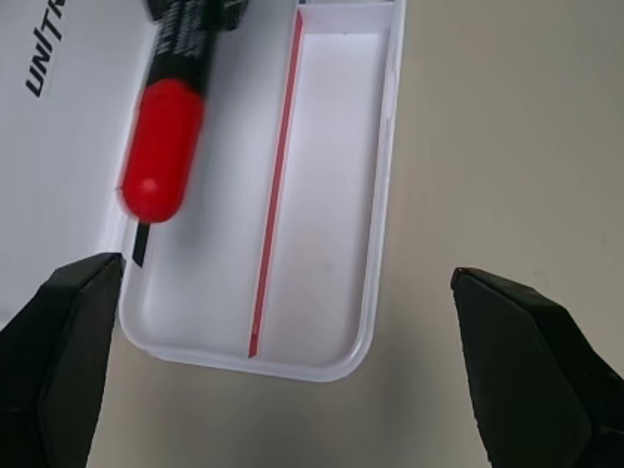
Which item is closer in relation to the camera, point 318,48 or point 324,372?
point 324,372

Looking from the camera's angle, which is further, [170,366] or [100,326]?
[170,366]

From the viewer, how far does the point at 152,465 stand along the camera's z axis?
19.3 cm

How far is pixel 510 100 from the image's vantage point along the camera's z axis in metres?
0.219

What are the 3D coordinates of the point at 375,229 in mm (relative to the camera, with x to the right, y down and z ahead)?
(22, -1, 209)

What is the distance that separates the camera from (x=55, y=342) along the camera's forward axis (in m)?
0.084

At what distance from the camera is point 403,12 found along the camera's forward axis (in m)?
0.232

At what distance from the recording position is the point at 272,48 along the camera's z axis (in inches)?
9.26

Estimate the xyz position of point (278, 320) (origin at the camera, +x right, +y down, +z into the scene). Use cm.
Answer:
(-1.2, 3.0, 20.4)

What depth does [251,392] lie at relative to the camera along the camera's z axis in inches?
7.76

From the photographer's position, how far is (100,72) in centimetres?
20.7

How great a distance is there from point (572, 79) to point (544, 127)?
0.021 meters

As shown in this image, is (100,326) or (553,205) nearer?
(100,326)

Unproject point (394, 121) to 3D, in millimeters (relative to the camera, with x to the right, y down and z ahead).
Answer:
(30, -42, 223)

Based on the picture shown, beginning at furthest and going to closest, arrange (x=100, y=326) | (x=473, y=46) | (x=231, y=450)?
(x=473, y=46) → (x=231, y=450) → (x=100, y=326)

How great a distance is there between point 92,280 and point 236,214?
0.377 feet

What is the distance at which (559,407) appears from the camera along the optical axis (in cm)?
8.5

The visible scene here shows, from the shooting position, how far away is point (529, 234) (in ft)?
0.669

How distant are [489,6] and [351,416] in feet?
0.526

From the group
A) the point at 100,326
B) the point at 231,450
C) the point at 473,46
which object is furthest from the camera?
the point at 473,46

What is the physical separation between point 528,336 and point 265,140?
0.148 meters

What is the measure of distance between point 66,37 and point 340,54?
0.102 m

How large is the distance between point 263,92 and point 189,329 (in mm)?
96
